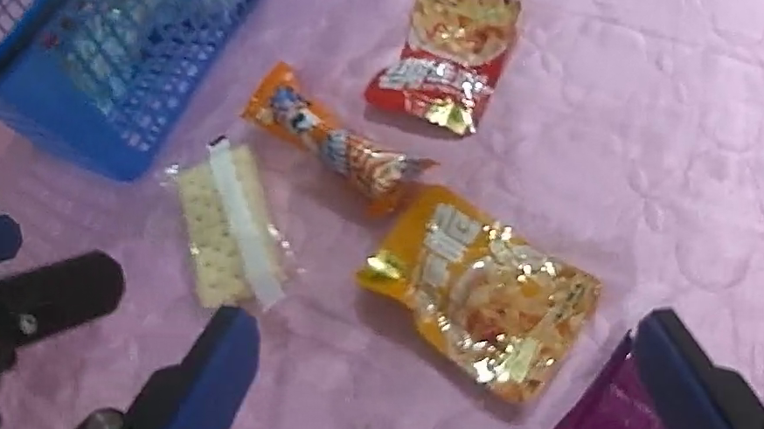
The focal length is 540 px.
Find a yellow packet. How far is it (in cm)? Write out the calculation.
Pixel: (503, 308)
Endpoints: (437, 349), (515, 233)
Size in the image = sqrt((515 - 437)**2 + (349 - 233)**2) = 140 px
True size ~ 5.8 cm
Distance = focal length * true size / size in the image = 540 * 5.8 / 140 = 22.4 cm
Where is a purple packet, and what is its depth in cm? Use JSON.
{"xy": [610, 427], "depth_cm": 17.2}
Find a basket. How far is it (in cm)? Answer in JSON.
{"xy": [100, 1], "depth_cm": 20.1}
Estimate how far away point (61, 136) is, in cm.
21.5
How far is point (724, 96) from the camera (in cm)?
24.3
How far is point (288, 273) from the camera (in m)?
0.226
